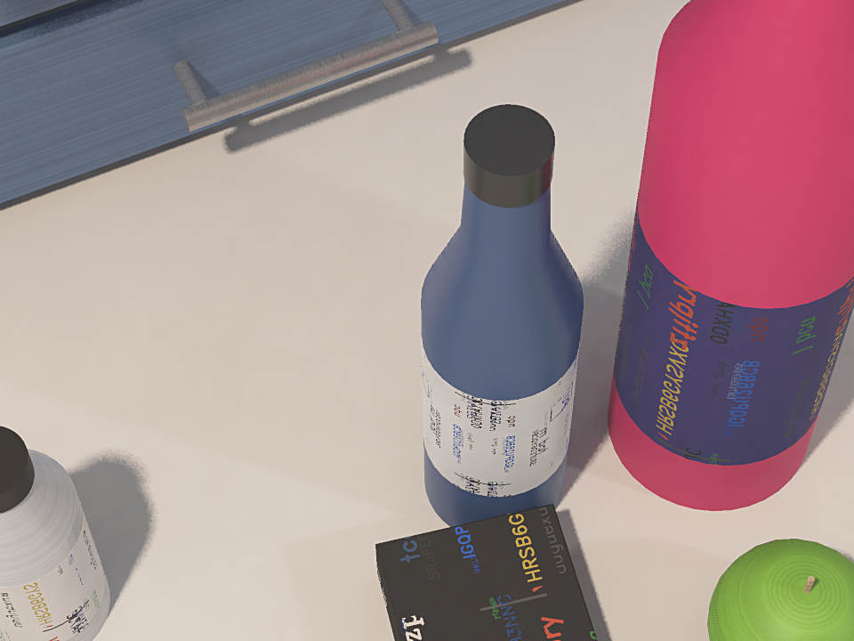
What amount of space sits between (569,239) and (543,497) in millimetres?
152

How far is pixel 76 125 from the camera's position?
2.812 ft

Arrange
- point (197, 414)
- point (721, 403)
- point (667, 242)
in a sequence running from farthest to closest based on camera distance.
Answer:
point (197, 414) > point (721, 403) > point (667, 242)

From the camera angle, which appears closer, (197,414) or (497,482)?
(497,482)

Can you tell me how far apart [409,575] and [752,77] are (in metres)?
0.262

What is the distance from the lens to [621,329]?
2.486 ft

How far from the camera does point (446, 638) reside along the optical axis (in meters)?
0.736

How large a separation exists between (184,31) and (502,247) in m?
0.263

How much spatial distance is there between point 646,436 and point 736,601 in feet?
0.282

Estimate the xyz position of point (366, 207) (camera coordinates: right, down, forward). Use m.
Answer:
(-0.028, -0.053, 0.887)

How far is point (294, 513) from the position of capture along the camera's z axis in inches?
31.46

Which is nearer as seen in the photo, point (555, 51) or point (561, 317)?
point (561, 317)

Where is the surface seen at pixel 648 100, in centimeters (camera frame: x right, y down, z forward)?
(10.9, -10.8, 92.2)

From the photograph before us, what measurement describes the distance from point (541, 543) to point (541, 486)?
0.023 meters

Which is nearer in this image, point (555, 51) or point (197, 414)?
point (197, 414)

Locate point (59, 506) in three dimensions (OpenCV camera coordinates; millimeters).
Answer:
(-137, 69, 698)

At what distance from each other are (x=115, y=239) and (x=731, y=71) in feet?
1.226

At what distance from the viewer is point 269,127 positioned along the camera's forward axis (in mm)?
915

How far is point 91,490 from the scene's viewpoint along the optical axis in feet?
2.644

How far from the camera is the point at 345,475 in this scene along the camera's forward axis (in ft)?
2.653

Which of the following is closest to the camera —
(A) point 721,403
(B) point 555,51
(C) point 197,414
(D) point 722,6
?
(D) point 722,6

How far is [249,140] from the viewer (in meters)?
0.910

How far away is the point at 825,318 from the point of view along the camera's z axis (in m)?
0.686
